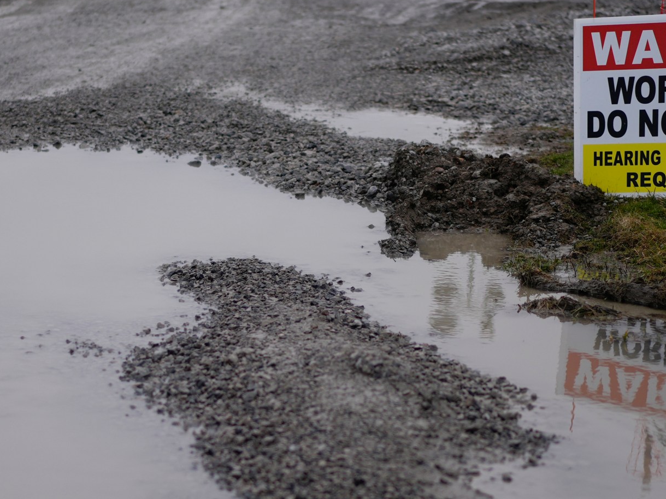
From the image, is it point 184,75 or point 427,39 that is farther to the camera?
point 427,39

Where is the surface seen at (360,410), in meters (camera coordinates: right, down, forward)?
(0.11, 0.64, 4.48)

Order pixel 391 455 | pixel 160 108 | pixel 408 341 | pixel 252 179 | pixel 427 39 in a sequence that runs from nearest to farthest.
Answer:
pixel 391 455
pixel 408 341
pixel 252 179
pixel 160 108
pixel 427 39

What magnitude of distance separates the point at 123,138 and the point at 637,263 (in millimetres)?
4591

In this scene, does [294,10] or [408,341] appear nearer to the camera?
[408,341]

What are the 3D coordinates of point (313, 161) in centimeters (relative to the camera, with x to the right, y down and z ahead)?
(-16, -69, 884)

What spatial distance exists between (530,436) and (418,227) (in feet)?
9.69

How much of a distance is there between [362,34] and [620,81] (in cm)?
700

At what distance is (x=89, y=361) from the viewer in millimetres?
5120

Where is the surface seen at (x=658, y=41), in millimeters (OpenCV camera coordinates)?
(2126, -1371, 7704)

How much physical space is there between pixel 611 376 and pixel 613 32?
130 inches

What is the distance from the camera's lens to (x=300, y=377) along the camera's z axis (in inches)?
187

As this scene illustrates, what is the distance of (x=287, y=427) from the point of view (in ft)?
14.2

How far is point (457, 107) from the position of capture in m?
10.8

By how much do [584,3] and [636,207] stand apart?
8.94m

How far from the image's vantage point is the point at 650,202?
7.73 metres

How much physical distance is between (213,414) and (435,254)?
271 centimetres

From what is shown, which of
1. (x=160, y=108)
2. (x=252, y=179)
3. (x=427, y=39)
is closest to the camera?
(x=252, y=179)

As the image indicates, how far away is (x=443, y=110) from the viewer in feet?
35.3

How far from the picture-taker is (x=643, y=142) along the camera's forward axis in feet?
25.7

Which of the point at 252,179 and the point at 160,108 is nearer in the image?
the point at 252,179

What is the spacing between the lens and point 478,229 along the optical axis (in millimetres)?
7392

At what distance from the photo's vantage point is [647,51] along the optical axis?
7752 mm
